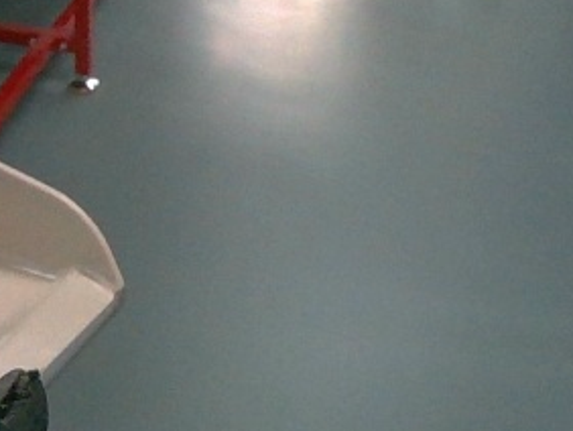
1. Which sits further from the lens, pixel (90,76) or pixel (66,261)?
pixel (90,76)
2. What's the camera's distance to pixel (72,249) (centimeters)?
about 30.6 cm
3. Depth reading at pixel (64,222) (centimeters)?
about 30.6 cm
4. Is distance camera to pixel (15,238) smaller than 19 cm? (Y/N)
N
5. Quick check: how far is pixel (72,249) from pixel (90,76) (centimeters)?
about 211.8 cm
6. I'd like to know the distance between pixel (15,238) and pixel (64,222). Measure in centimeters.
about 2.1 cm
